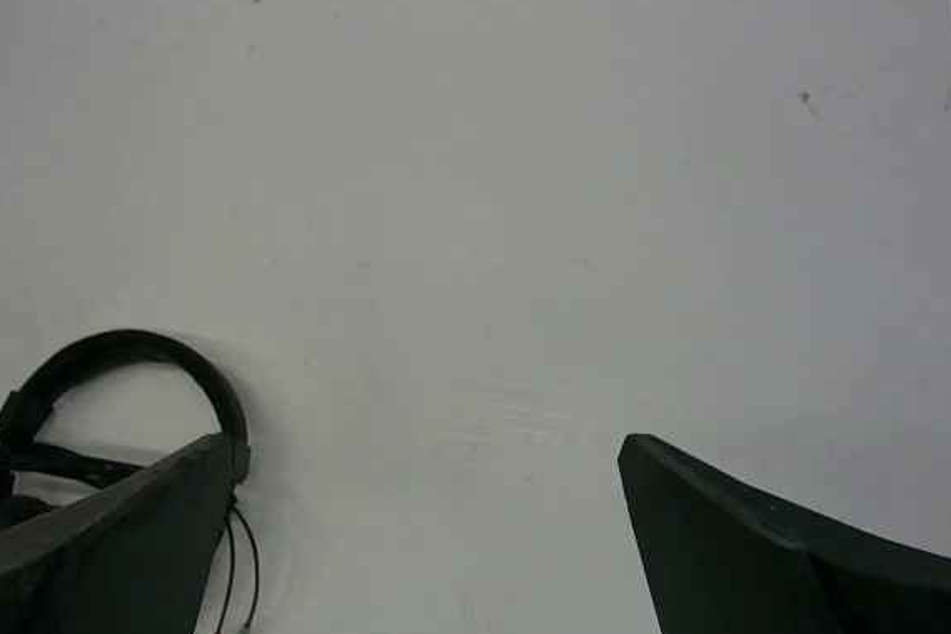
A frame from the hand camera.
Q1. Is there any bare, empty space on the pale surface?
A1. Yes, most of the pale surface is empty.

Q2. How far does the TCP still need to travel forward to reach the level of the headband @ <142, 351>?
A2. About 21 centimetres.

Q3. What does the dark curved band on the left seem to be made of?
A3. Black plastic, perhaps padded

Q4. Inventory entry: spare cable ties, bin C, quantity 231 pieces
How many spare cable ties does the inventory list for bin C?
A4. The inventory lists 231 pieces.

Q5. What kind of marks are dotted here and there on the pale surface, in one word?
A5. Specks

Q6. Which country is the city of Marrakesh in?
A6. Morocco

